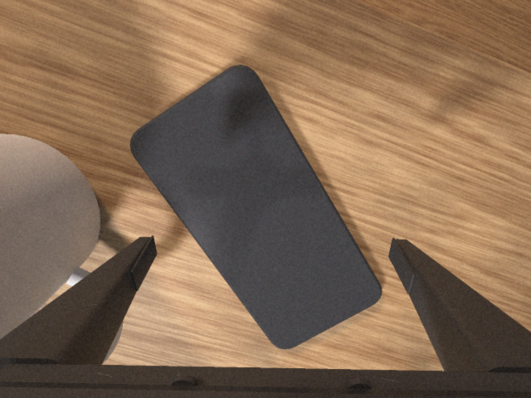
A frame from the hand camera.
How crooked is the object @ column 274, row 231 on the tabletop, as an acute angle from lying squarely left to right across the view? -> 58°
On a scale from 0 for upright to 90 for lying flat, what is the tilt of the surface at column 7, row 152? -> 3°
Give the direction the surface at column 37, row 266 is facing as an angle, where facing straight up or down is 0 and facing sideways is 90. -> 88°
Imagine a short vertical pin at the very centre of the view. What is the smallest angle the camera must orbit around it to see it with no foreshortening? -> 75°
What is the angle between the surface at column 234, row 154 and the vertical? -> 90°
